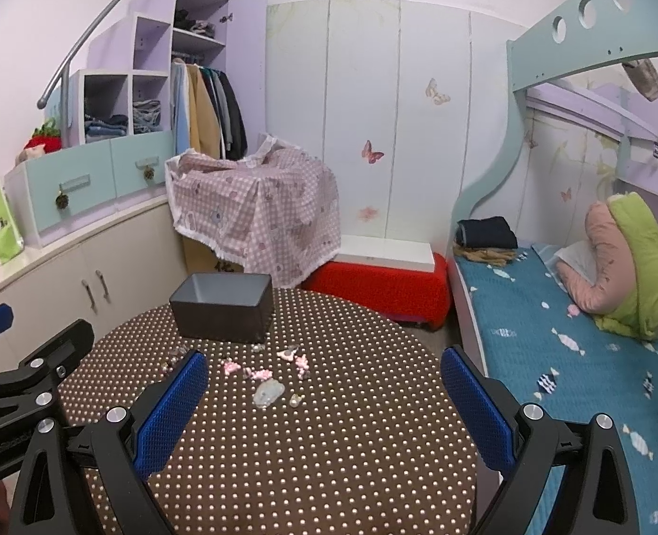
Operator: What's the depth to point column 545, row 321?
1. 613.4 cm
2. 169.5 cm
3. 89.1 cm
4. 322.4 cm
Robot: 3
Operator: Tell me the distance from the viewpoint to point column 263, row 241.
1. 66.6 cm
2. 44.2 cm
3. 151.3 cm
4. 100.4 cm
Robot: 4
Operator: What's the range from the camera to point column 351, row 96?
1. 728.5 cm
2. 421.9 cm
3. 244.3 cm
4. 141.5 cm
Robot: 4
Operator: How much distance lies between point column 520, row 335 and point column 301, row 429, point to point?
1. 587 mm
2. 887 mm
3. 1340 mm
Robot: 2
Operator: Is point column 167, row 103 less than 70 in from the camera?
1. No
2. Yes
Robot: 2
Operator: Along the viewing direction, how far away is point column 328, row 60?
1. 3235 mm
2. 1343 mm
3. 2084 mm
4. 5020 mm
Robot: 2
